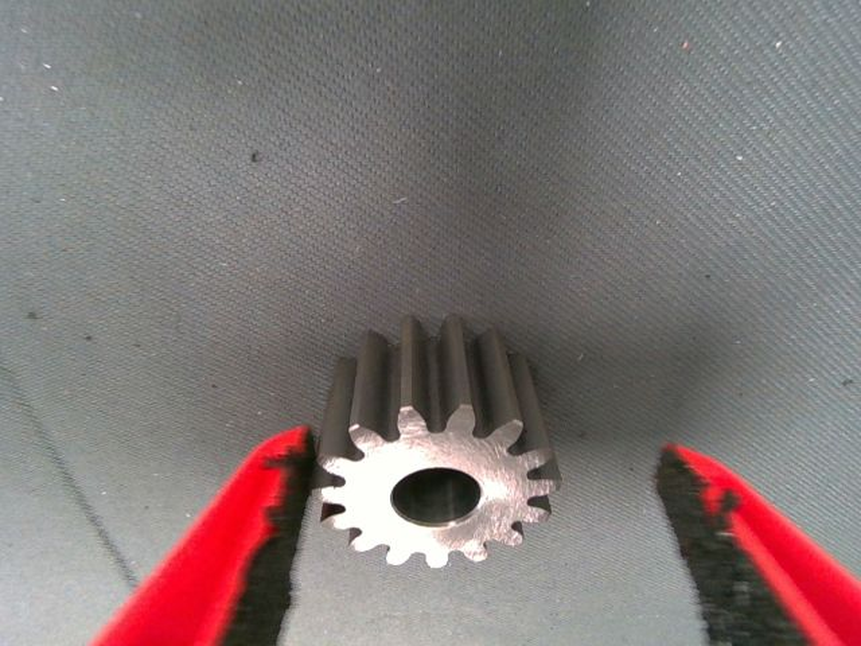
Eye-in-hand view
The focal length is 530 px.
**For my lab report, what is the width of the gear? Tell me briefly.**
3.5cm or so.

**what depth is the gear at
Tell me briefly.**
Depth: 8.1cm.

